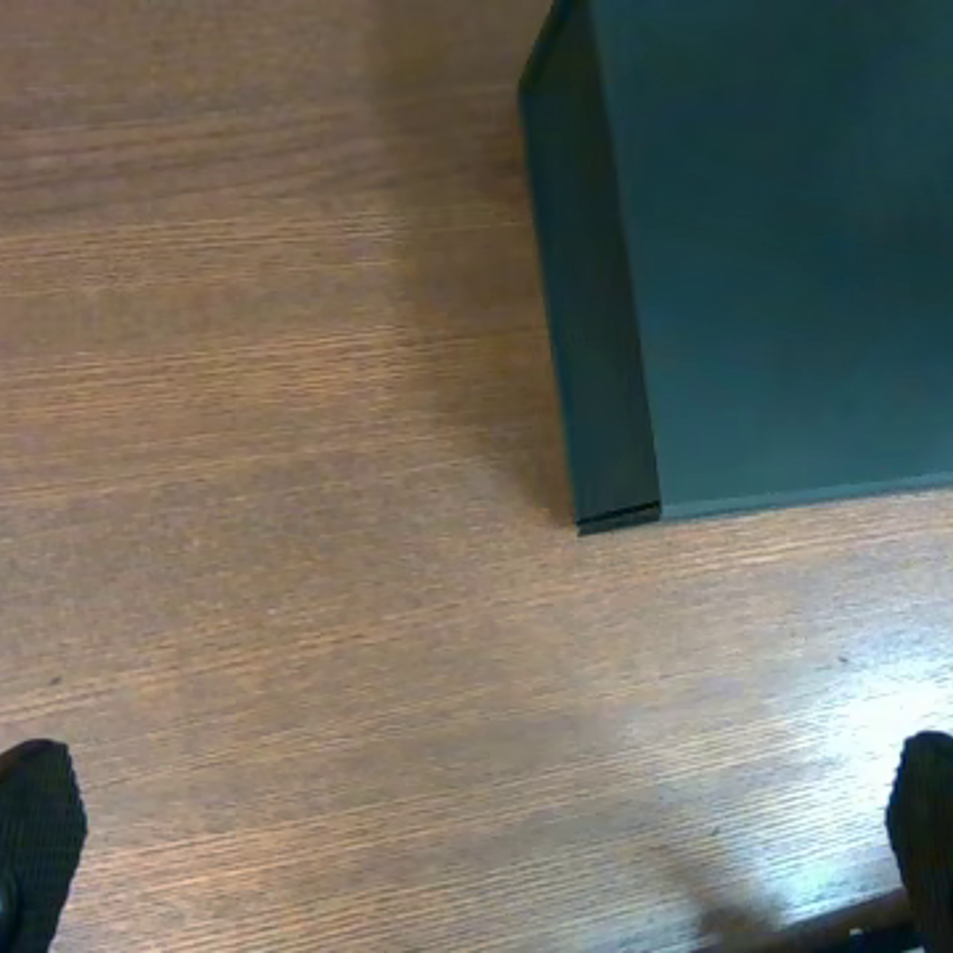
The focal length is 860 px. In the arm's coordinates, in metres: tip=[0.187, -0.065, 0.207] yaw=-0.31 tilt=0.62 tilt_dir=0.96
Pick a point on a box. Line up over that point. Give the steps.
Box: at (851, 287)
Going straight down, the gripper lands at: (358, 645)
Gap right in the image ≈ 0.147 m
Gap up in the image ≈ 0.118 m
Image right, in the arm's axes = (cos(yaw), sin(yaw)) = (cos(-0.31), sin(-0.31)) = (0.952, -0.305)
Image up, in the arm's axes = (-sin(yaw), cos(yaw)) = (0.305, 0.952)
Move = gap right × image right + gap up × image up = 0.147 × (0.952, -0.305) + 0.118 × (0.305, 0.952) = (0.176, 0.068) m
New position = tip + move = (0.187, -0.065) + (0.176, 0.068) = (0.363, 0.003) m
Length of the move = √(0.176² + 0.068²) = 0.189 m
Already lined up (within 0.02 m)? 0.189 ≥ 0.02, so no
